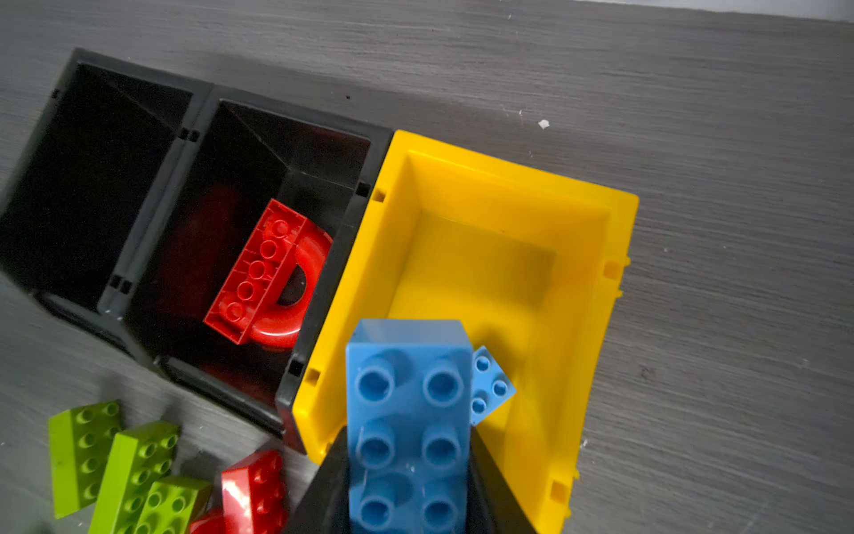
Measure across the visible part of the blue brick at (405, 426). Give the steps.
Physical size ≈ 3.1 cm
Endpoints: (346, 426), (470, 427)
Size in pixels = √((470 - 346)² + (427 - 426)²) = 124 px
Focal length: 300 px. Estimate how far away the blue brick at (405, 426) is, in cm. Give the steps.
Depth = focal length · physical size / size in pixels = 300 · 3.1 / 124 = 7.5 cm
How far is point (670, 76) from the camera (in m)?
0.223
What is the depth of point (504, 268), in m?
0.209
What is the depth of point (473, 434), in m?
0.088
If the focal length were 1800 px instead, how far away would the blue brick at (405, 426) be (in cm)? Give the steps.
Depth = focal length · physical size / size in pixels = 1800 · 3.1 / 124 = 45.0 cm
